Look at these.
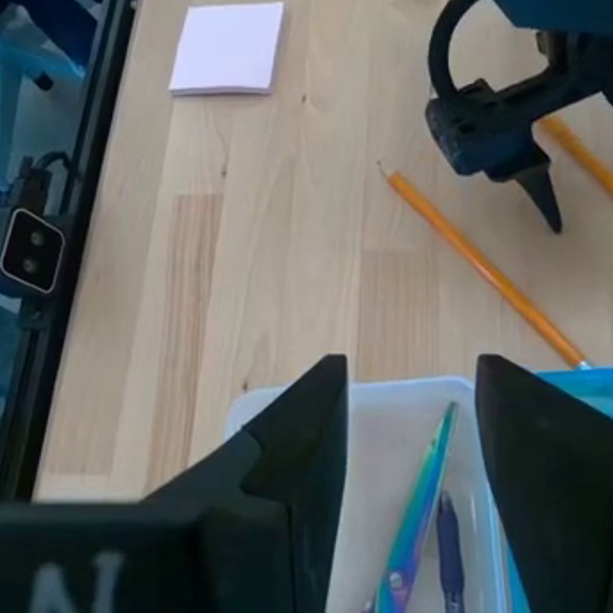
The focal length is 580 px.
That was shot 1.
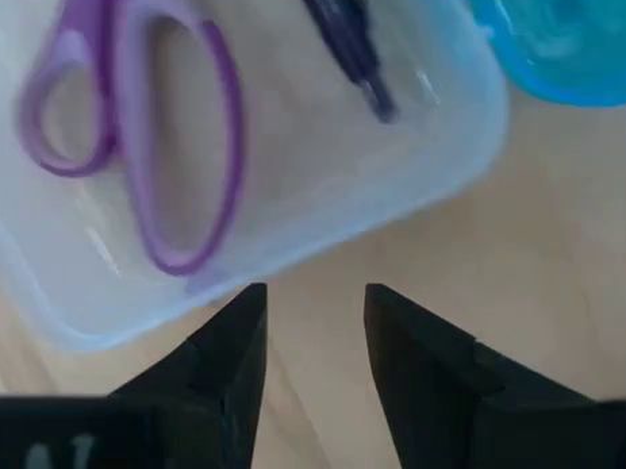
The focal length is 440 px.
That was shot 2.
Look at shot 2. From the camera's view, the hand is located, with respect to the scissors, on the right.
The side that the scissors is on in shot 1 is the right.
